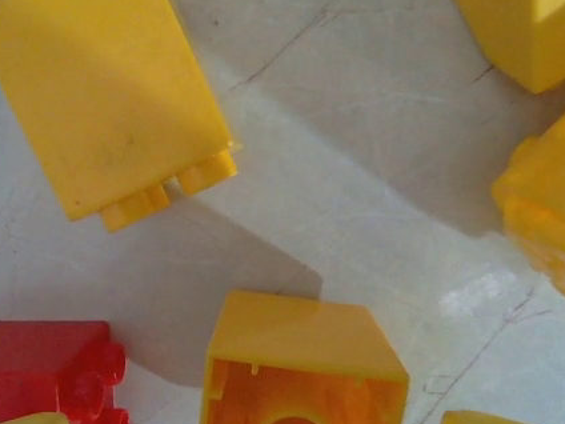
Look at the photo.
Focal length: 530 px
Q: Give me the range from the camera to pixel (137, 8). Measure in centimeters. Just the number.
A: 8.4
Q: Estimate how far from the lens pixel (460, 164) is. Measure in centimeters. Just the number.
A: 11.9
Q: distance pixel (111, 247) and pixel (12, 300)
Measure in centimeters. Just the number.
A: 2.8
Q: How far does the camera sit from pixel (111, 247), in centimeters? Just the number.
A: 12.0
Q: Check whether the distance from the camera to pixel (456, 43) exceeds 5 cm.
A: Yep
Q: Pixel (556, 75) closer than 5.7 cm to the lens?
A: Nope
